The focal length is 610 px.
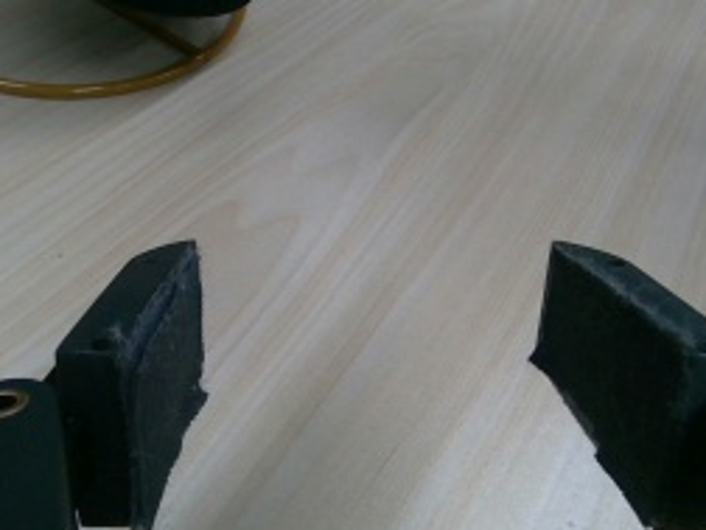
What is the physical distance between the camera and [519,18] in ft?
1.126

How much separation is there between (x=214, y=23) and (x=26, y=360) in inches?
7.27

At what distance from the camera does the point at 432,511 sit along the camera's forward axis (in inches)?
6.90

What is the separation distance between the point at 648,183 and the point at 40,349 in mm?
256

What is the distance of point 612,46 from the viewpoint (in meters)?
0.344

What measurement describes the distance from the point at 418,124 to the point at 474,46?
7.7cm

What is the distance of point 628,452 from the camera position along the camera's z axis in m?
0.083

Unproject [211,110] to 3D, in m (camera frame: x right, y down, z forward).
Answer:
(-0.060, -0.065, 0.251)

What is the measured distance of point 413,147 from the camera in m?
0.262

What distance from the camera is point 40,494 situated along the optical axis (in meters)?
0.054

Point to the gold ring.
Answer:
[63, 85]

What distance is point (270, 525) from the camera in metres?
0.164

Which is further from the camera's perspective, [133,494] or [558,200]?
[558,200]

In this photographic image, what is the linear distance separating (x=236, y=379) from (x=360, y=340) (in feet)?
0.140

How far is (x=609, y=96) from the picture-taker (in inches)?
12.34

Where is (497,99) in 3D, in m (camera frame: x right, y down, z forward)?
(0.069, -0.080, 0.294)

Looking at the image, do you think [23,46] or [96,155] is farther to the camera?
[23,46]

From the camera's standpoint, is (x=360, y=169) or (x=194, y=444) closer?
(x=194, y=444)
